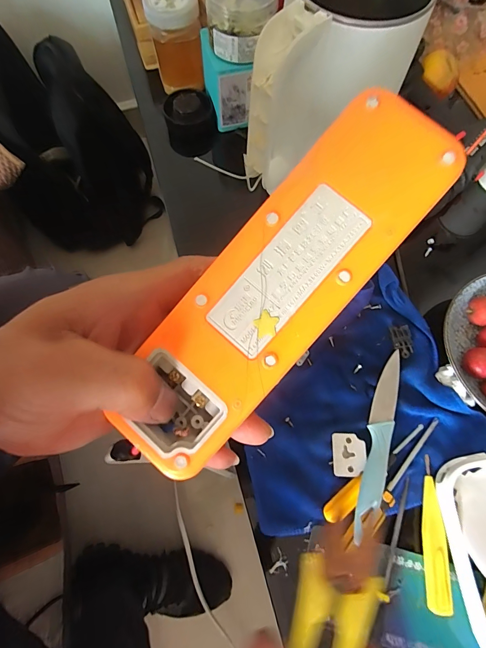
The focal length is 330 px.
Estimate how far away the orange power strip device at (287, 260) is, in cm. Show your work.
Edges: (425, 114), (134, 444)
Physical size across the view ≈ 20.0 cm
Apparent size = √((425 - 134)² + (444 - 114)²) = 440 px
Depth = focal length · physical size / apparent size = 330 · 20.0 / 440 = 15.0 cm
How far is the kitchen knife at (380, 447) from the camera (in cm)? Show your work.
Edges: (386, 363), (360, 542)
Physical size across the view ≈ 18.2 cm
Apparent size = √((386 - 360)² + (542 - 363)²) = 181 px
Depth = focal length · physical size / apparent size = 330 · 18.2 / 181 = 33.2 cm
